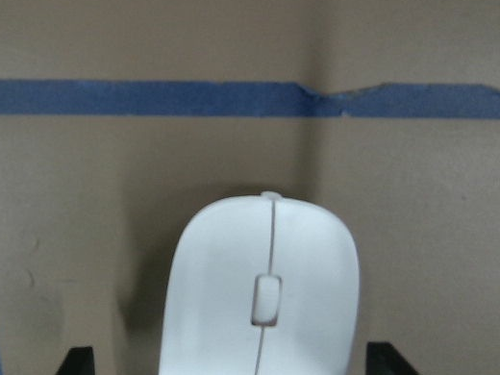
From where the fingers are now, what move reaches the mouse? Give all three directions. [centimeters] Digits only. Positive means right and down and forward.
(0.8, -2.3, -2.7)
